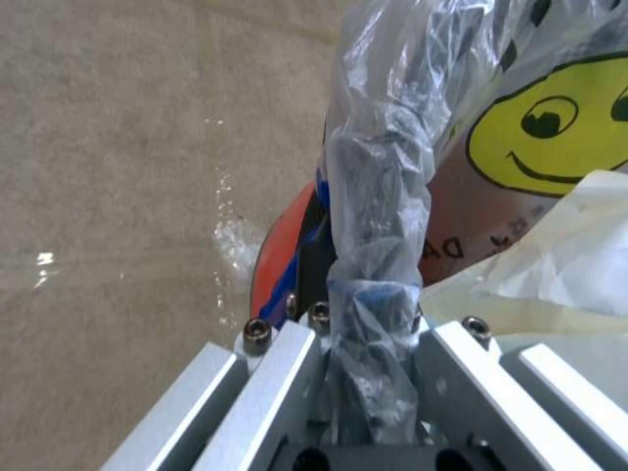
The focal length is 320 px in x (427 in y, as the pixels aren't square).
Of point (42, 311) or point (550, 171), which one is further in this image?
point (42, 311)

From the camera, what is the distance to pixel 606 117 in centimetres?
16.0

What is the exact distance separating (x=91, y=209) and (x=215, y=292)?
0.715ft

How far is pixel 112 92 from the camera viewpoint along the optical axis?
24.08 inches

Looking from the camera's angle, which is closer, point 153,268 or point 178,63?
point 153,268

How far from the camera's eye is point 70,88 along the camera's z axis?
582mm

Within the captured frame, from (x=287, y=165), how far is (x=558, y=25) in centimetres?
58.8

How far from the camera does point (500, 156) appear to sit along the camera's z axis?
0.615ft

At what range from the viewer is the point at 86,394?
40.0 cm

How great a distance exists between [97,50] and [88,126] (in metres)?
0.163

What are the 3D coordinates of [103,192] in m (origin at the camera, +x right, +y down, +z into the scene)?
(-0.345, -0.051, 0.520)

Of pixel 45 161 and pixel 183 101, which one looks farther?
pixel 183 101

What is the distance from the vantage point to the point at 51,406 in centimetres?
38.3

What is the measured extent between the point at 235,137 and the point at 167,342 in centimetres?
35.3

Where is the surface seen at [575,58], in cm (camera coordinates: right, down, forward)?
(12.1, -6.1, 14.6)

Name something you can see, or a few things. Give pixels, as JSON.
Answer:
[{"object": "clear crinkly liner", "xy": [376, 215]}]

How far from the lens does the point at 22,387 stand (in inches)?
14.99

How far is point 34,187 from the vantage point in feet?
1.591
